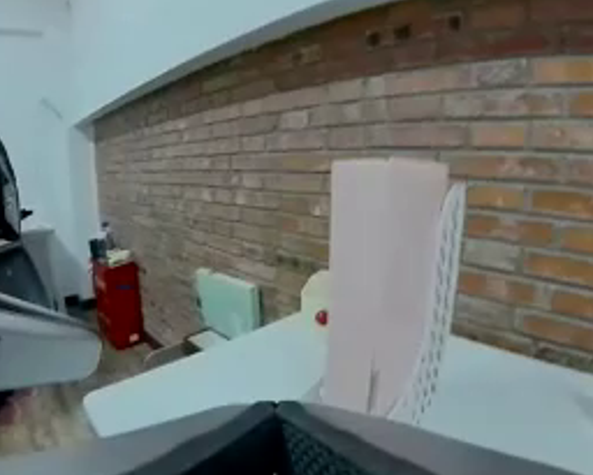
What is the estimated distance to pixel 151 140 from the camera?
159.4cm

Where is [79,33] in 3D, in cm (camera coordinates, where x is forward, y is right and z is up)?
(192.0, -144.4, 137.2)

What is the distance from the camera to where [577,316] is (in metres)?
0.543

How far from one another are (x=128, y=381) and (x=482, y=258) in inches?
27.25

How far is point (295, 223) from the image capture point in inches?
39.84

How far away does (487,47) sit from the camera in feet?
1.923

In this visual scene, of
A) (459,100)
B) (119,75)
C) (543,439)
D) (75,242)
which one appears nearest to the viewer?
(543,439)

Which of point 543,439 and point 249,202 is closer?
point 543,439

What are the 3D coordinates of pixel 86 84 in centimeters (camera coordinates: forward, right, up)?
(184.9, -128.1, 94.1)

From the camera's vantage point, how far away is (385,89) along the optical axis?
2.475ft

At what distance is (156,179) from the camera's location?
1.613m

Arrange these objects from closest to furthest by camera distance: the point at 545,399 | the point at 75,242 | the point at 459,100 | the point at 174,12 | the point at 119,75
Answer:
the point at 545,399 < the point at 459,100 < the point at 174,12 < the point at 119,75 < the point at 75,242

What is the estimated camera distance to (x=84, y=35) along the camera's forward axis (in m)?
1.842

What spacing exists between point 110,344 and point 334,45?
2.092 metres

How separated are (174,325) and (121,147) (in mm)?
1093

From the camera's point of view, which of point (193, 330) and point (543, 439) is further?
point (193, 330)

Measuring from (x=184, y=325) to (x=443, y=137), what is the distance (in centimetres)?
141.3

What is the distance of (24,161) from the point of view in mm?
2055

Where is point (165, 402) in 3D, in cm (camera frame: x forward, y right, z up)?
(47.2, -19.3, -24.5)

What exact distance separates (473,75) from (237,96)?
753 millimetres

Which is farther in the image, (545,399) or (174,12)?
(174,12)

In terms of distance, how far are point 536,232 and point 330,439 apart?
669 mm

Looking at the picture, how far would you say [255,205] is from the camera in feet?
3.687
